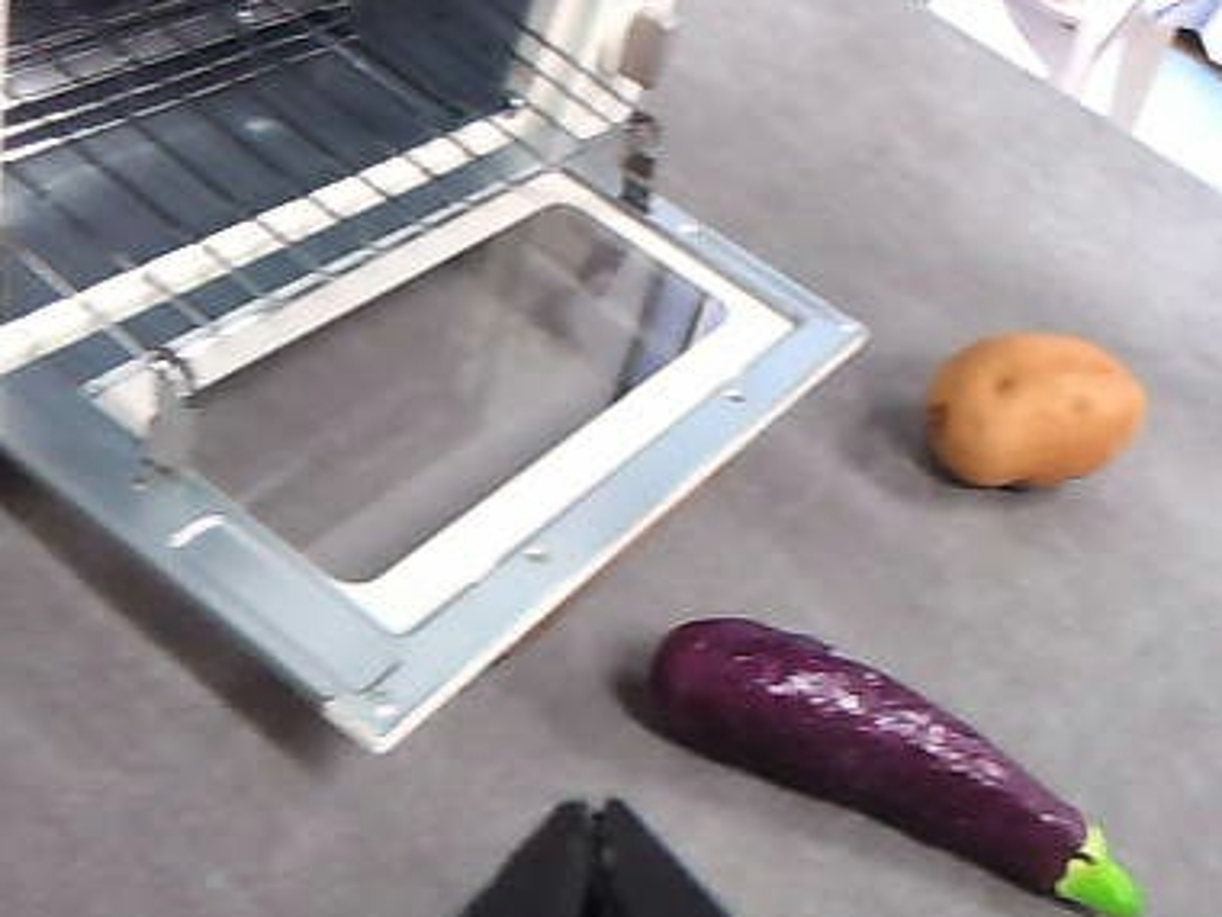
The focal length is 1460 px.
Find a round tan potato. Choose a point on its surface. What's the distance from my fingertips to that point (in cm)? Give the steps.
Where the fingertips would meet: at (601, 906), depth ≈ 12.3 cm
Round tan potato: at (1033, 410), depth ≈ 57.2 cm
Ahead = object depth - fingertip depth = 57.2 - 12.3 = 44.9 cm
Right of the fingertips ≈ 17.3 cm
Down from the fingertips ≈ -8.6 cm
Straight-line distance = √(ahead² + right² + down²) = √(44.9² + 17.3² + (-8.6)²) = 48.9 cm
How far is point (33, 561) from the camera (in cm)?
43.4
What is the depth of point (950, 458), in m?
0.590
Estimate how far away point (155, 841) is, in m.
0.387
